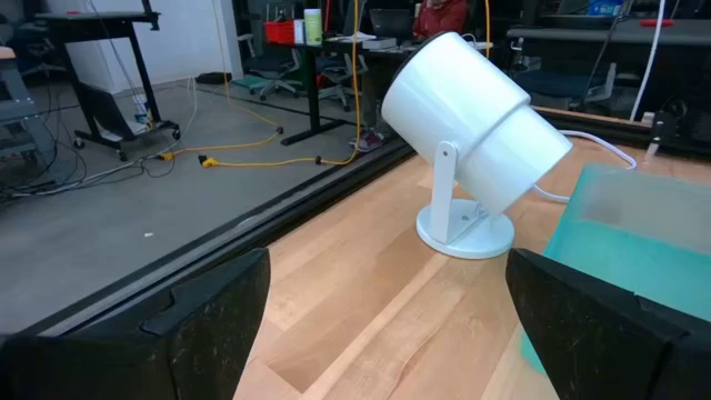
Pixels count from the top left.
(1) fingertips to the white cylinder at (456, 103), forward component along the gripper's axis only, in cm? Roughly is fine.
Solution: About 22 cm, forward only.
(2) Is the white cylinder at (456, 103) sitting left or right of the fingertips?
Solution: Right, that's it.
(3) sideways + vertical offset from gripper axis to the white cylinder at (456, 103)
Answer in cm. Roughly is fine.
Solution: It's 7 cm to the right and 3 cm up.
